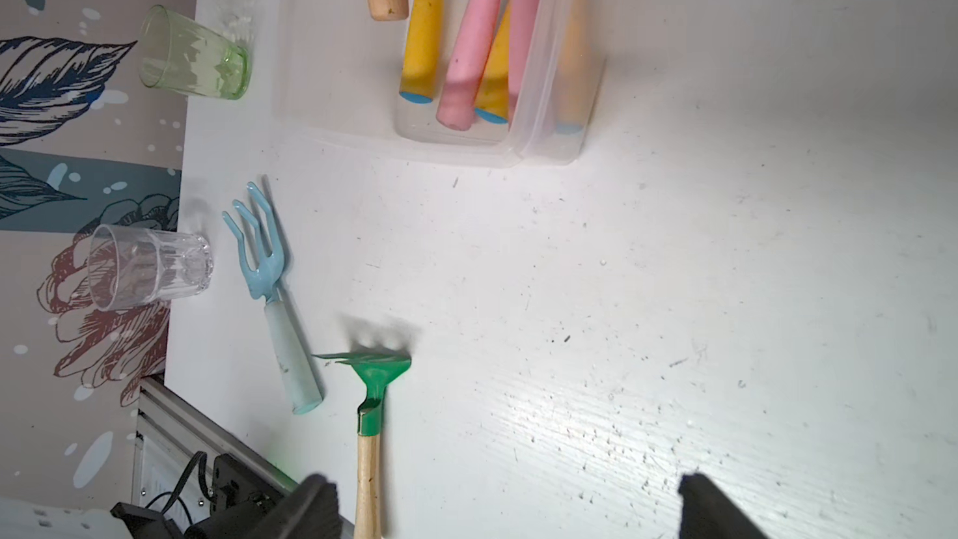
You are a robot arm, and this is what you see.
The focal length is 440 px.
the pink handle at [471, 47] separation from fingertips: 24.9 cm
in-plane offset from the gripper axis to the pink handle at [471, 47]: 2.0 cm to the left / 6.9 cm up
